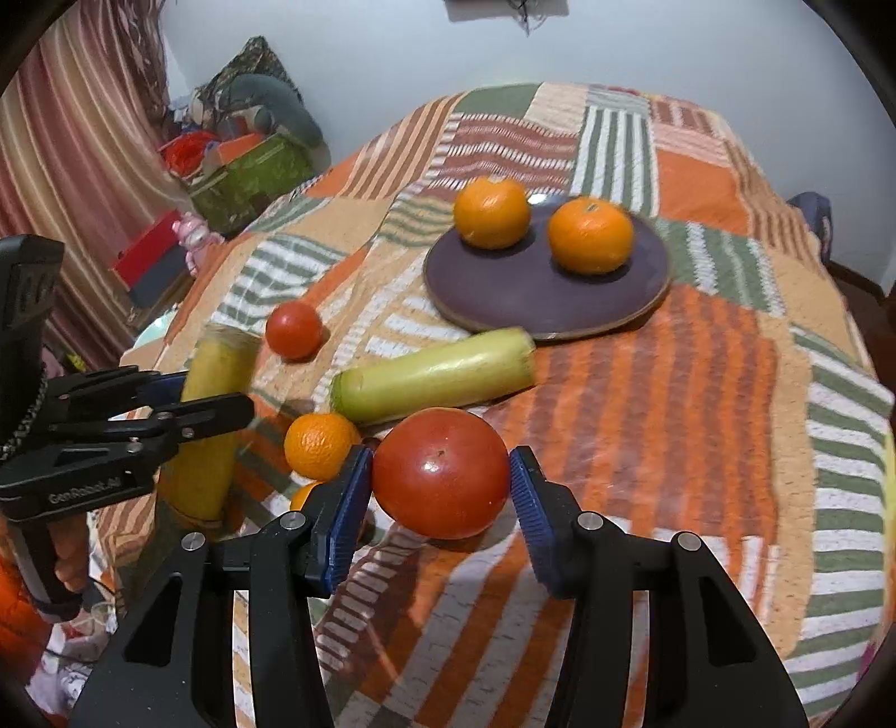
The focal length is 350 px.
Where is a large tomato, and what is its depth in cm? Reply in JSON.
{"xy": [443, 466], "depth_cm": 10.2}
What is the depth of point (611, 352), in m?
0.17
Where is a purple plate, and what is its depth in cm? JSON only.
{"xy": [514, 287], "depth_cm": 24.5}
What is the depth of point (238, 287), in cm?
33.1
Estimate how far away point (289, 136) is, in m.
1.17
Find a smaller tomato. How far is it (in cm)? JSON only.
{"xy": [294, 330], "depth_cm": 23.7}
